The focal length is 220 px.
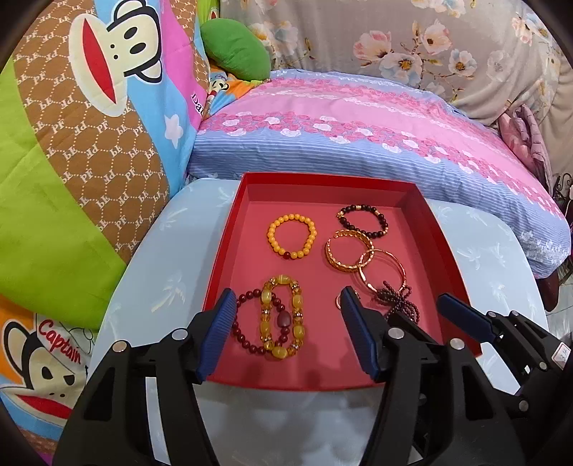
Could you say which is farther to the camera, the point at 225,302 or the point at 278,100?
the point at 278,100

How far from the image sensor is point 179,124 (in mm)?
315

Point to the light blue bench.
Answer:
(501, 258)

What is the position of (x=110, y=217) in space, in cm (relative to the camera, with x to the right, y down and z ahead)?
(-21.4, -1.8, 20.4)

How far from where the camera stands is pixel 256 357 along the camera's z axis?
0.171 m

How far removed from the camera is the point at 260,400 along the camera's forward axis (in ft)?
0.478

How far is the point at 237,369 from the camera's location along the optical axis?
16.3 centimetres

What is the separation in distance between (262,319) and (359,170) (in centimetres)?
28.8

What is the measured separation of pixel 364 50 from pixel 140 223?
1079 mm

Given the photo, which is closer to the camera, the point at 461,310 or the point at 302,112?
the point at 461,310

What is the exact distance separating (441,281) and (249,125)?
0.417 metres

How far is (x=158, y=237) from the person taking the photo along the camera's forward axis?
26.0cm

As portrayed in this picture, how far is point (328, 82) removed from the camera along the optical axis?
70.5cm

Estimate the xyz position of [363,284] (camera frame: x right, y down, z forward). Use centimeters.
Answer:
(8.2, 5.4, 22.1)

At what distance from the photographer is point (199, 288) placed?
0.218 metres

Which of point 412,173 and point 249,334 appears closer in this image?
point 249,334

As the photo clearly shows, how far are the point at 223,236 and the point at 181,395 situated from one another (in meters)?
0.164

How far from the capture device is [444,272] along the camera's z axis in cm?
19.1
